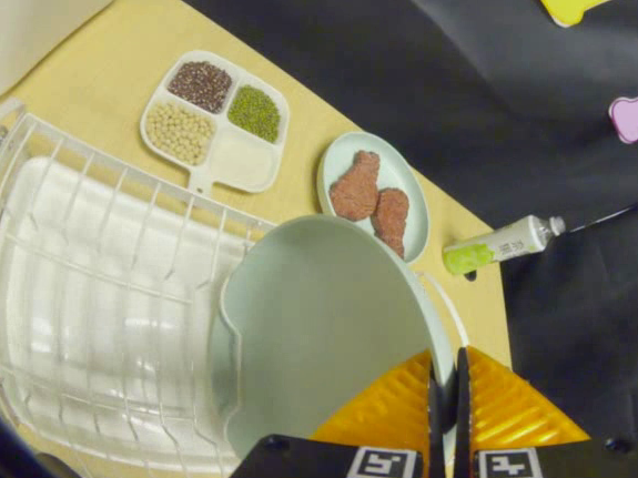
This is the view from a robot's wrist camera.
Question: Which of these is closer to the viewer: pixel (577, 143) or the tube near (502, 243)?
Answer: tube near (502, 243)

Question: How far from the camera would you say pixel (503, 83) is in m? Number only.
Answer: 0.50

Question: Give me the difference in range between pixel (468, 256) and pixel (205, 323), the first being farther. In m, please. Number only.
Answer: 0.22

Question: Pixel (322, 175) closer than pixel (301, 419)? (yes/no)
Answer: no

Question: Quick one: depth of pixel (245, 351) in m? Number only.
Answer: 0.24

